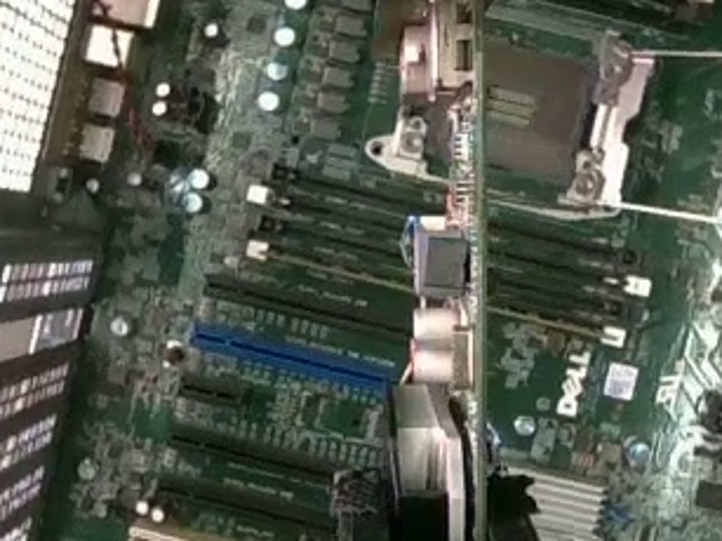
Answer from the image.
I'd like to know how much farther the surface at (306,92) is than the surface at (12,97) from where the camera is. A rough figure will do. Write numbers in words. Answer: seven centimetres
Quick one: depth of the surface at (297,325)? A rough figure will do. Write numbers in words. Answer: thirty-seven centimetres
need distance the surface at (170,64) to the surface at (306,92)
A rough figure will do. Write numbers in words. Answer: six centimetres
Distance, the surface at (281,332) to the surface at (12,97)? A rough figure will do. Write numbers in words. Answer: thirteen centimetres
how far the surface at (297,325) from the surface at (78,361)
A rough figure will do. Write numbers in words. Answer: nine centimetres
